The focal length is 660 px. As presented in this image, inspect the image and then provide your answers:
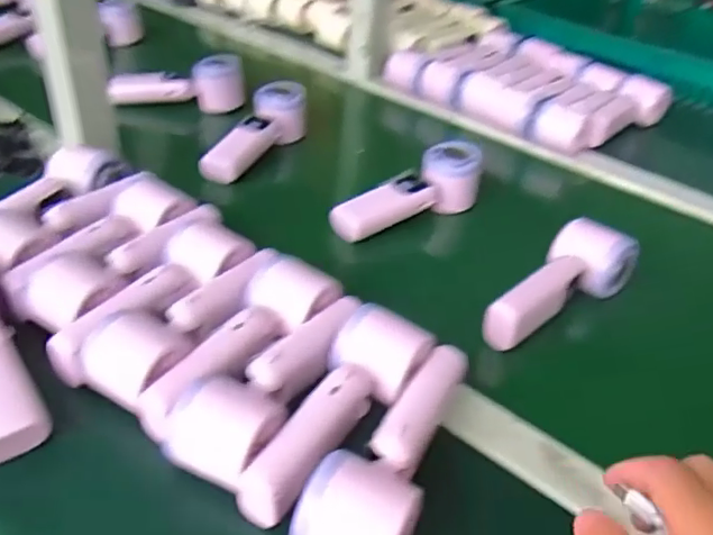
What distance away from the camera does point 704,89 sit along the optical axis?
1017 millimetres

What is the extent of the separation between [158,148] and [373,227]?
354 mm

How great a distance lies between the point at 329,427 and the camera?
398 mm

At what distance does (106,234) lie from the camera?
52.5 centimetres

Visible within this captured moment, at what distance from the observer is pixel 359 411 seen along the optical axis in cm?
42.8

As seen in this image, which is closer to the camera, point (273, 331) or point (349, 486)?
point (349, 486)

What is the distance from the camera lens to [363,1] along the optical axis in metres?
0.905

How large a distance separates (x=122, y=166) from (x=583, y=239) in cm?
43.3

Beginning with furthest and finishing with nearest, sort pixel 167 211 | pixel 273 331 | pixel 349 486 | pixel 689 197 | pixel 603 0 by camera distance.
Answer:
pixel 603 0 > pixel 689 197 > pixel 167 211 > pixel 273 331 > pixel 349 486

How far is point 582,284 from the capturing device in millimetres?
562

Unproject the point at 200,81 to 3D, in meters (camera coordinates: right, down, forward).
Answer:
(-0.196, -0.233, 0.824)

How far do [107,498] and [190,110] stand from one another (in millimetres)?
576

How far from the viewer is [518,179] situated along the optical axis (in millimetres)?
841

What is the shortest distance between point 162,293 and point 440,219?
12.48 inches

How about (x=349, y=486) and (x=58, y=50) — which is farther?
(x=58, y=50)

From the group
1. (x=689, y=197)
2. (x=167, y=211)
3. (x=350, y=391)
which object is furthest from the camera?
(x=689, y=197)

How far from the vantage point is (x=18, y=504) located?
0.379 m

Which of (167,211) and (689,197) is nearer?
(167,211)

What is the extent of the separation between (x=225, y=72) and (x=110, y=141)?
0.741ft

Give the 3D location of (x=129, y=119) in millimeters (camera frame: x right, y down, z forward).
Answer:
(-281, -183, 813)

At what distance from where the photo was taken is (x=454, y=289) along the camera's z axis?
2.915ft

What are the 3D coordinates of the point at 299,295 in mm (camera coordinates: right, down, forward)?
(-42, 20, 481)

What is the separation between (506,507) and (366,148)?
2.143ft
